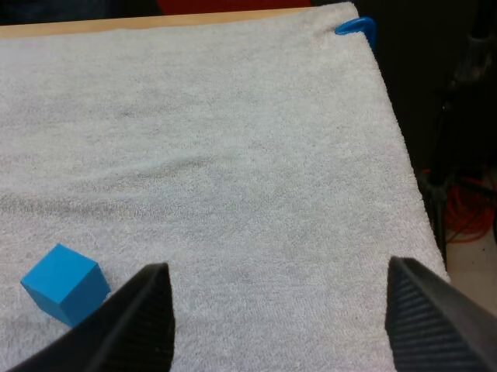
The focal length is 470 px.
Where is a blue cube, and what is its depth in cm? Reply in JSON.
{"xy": [66, 284], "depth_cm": 33.5}
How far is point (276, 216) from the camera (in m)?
0.42
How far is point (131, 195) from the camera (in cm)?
44.2
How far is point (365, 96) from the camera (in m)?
0.53
